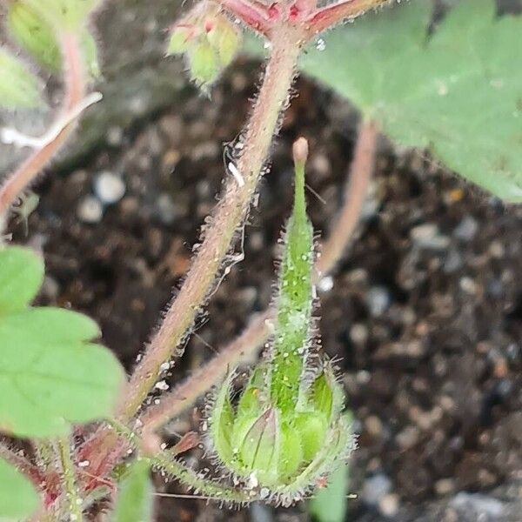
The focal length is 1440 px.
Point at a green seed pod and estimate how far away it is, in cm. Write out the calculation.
Pixel: (285, 388)
Edge pixels: (275, 500), (301, 143)
Size in the image = sqrt((301 - 275)^2 + (500 - 143)^2) = 358 px
Physical size: about 2.0 cm
Depth = focal length * physical size / size in the image = 1440 * 2.0 / 358 = 8.0 cm
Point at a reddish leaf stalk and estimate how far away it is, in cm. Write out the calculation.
Pixel: (210, 247)
Edge pixels: (89, 487), (301, 31)
Size in the image = sqrt((301 - 89)^2 + (487 - 31)^2) = 503 px
Physical size: about 3.0 cm
Depth = focal length * physical size / size in the image = 1440 * 3.0 / 503 = 8.6 cm
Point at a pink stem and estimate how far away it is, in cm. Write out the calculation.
Pixel: (262, 322)
Edge pixels: (155, 429), (377, 126)
Size in the image = sqrt((377 - 155)^2 + (429 - 126)^2) = 376 px
Physical size: about 2.6 cm
Depth = focal length * physical size / size in the image = 1440 * 2.6 / 376 = 10.0 cm
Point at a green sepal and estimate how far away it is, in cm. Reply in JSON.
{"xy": [223, 422], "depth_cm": 8.3}
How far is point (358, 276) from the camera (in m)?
0.117
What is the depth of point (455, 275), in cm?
11.7
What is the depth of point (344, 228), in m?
0.104
